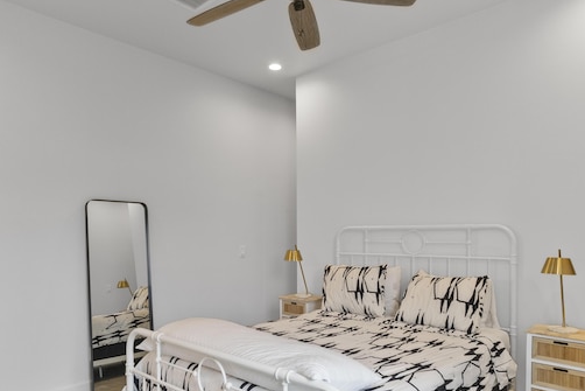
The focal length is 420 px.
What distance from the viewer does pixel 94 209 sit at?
3.43m

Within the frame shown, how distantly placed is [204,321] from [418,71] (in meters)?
2.63

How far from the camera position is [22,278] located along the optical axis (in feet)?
9.90

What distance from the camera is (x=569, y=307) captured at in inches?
106

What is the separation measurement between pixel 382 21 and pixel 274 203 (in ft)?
7.74

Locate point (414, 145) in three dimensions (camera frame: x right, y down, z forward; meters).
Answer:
(1.02, -0.42, 3.54)

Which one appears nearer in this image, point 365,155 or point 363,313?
point 363,313

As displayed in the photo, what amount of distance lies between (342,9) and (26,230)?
110 inches

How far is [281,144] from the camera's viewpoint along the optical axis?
16.7 feet

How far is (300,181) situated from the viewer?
4.39 m

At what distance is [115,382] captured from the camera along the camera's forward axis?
3.36m

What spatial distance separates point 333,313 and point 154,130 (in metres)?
2.29

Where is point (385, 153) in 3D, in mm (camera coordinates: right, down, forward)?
(817, -367, 3735)

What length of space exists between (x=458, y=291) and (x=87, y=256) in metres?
2.81

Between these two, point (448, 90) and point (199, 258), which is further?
point (199, 258)

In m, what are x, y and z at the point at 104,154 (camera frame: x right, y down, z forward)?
(-1.56, -0.34, 3.55)

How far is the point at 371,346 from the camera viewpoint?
2.47 metres

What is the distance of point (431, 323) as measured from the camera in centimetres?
287

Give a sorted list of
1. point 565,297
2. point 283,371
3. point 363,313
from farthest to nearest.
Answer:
point 363,313, point 565,297, point 283,371

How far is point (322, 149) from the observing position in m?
4.20

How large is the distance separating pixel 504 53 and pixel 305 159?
1989 millimetres

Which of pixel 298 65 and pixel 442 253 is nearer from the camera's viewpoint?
pixel 442 253

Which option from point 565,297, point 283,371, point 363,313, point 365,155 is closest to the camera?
point 283,371
